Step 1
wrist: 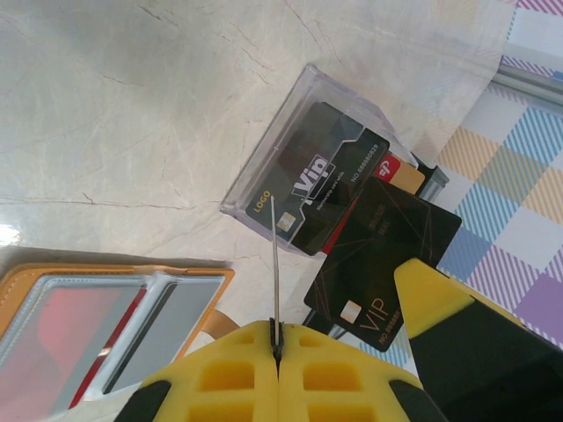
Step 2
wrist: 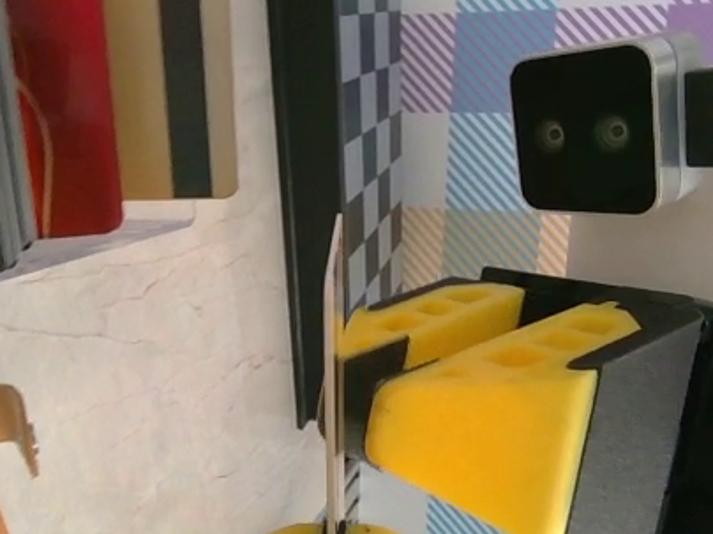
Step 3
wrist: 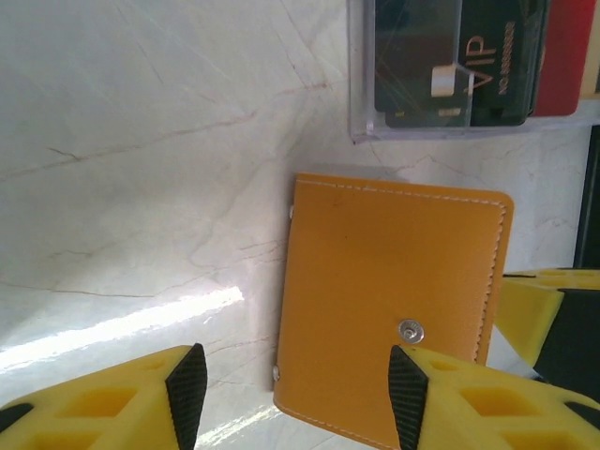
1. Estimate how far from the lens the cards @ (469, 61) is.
14.1 cm from the camera.
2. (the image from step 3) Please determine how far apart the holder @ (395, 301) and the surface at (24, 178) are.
Looks like 12.3 cm.
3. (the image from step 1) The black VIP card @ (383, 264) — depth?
Roughly 19.6 cm.
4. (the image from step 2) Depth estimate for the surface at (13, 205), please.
16.5 cm from the camera.
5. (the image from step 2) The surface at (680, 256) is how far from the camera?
17.5 cm from the camera.
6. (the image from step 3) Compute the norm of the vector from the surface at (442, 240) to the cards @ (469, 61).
It comes to 7.2 cm.
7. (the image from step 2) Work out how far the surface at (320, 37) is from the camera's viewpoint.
It's roughly 43.2 cm from the lens.
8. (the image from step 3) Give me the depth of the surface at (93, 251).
It's 11.4 cm away.
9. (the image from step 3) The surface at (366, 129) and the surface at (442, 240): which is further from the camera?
My answer is the surface at (366, 129).
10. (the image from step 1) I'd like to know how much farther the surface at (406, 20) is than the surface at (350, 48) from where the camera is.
Looks like 3.7 cm.
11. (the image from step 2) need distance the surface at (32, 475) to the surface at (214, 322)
Straight line: 15.0 cm.
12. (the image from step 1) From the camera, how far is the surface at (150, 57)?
It's roughly 13.3 cm from the lens.
